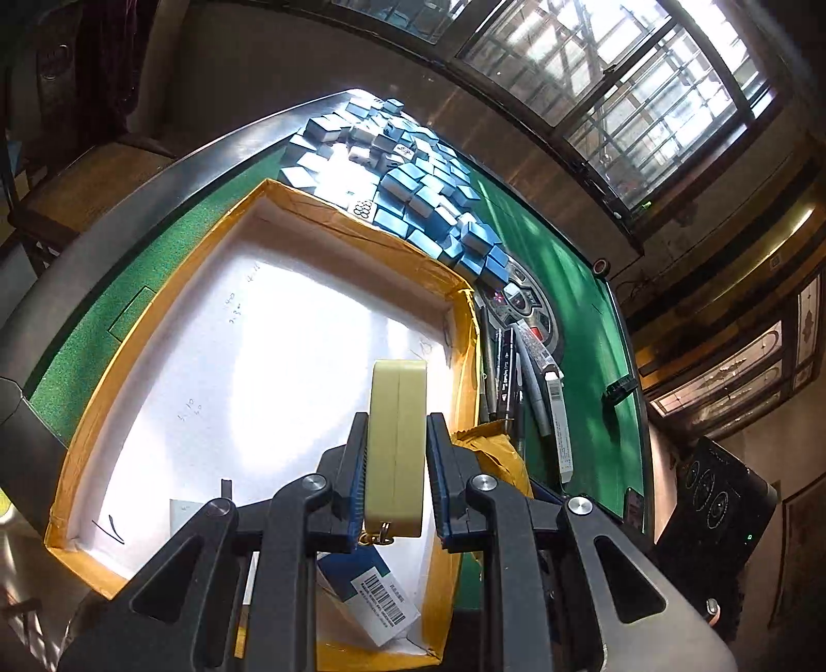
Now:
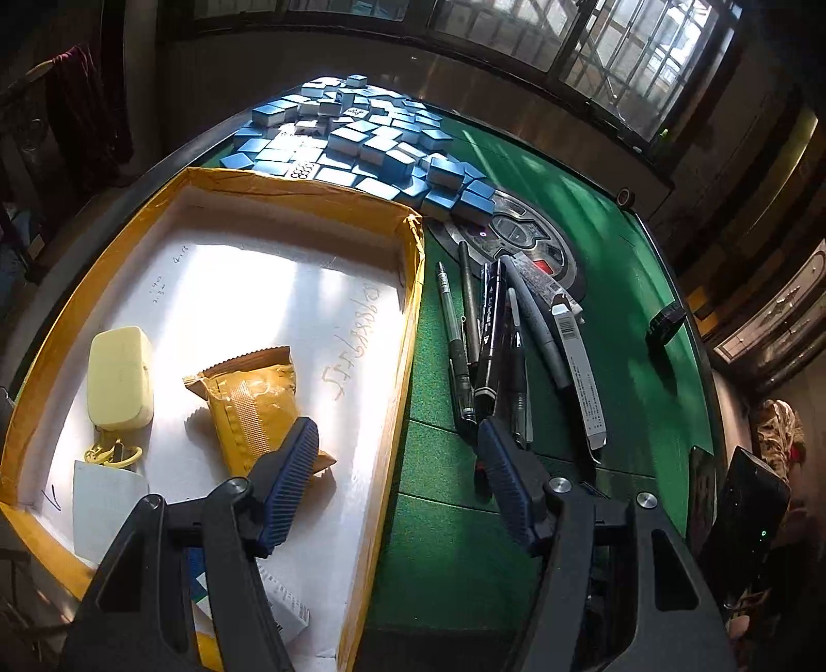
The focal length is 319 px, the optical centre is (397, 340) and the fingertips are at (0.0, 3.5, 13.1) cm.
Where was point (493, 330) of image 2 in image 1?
[509, 390]
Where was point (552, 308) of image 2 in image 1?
[544, 374]
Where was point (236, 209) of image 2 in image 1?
[302, 232]
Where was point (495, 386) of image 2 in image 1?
[510, 434]
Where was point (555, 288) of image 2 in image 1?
[545, 355]
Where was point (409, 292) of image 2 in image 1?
[460, 355]
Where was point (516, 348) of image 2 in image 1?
[519, 403]
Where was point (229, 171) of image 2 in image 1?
[307, 196]
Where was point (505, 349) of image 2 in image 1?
[514, 405]
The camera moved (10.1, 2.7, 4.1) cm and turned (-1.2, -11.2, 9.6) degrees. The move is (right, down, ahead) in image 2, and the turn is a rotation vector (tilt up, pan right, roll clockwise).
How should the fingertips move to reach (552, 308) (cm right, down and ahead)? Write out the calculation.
Match in image 1: (544, 374)
Lens distortion: small
Corrected for the turn = (544, 374) rotated by (1.2, 11.2, -9.6) degrees = (631, 337)
Disparity in x = 631 - 552 = 79 px
Pixels from centre = 631 - 397 = 234 px
Depth = (focal length * move right - pixels from centre * move ahead) / disparity = (319 * 10.1 - 234 * 4.1) / 79 = (3221.9 - 959.4) / 79 = 2262.5 / 79 = 28.6 cm
Right of the camera ≈ 15.2 cm
Down from the camera ≈ -3.1 cm
From the fingertips = (right, down, depth) - fingertips = (15.2, -3.1, 28.6) - (0.0, 3.5, 13.1) = (15.2, -6.6, 15.5) cm
Would closing now pinch that exact spot? no
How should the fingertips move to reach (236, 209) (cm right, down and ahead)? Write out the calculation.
Match in image 1: (302, 232)
Lens distortion: too large to triangulate
Depth ≈ 24.1 cm
Right of the camera ≈ -14.3 cm
Down from the camera ≈ -11.7 cm
From the fingertips = (right, down, depth) - fingertips = (-14.3, -11.7, 24.1) - (0.0, 3.5, 13.1) = (-14.3, -15.2, 11.0) cm
Would closing now pinch that exact spot? no
